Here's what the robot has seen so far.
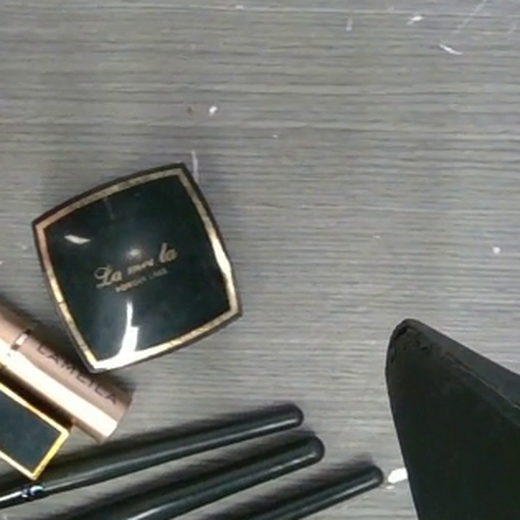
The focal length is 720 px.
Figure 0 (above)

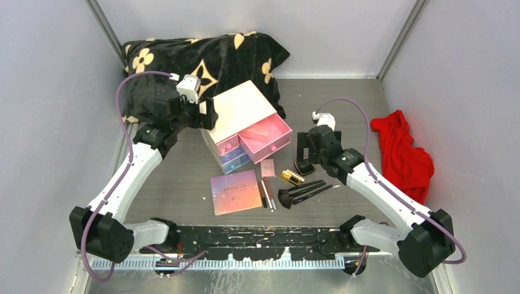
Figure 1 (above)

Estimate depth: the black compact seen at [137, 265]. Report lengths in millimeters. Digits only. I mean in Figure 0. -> 261
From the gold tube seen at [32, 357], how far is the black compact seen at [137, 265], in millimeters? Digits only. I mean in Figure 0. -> 53
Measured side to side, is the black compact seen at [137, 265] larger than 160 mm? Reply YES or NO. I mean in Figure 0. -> NO
